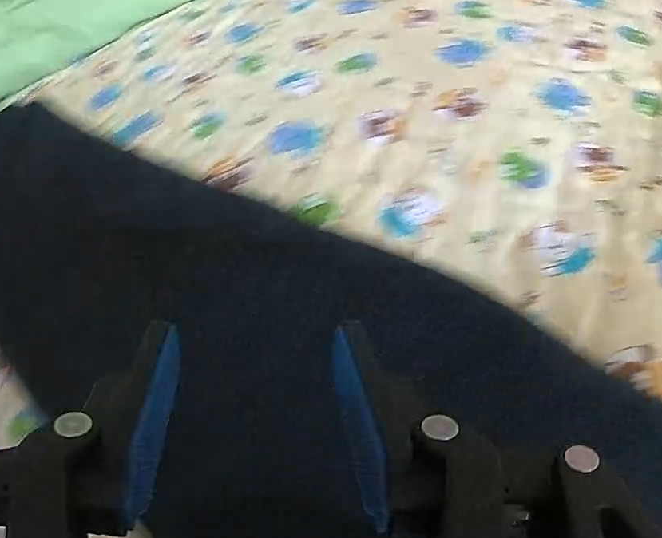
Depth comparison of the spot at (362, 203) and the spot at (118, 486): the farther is the spot at (362, 203).
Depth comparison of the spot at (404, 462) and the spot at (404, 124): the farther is the spot at (404, 124).
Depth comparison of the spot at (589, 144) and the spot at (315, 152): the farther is the spot at (315, 152).
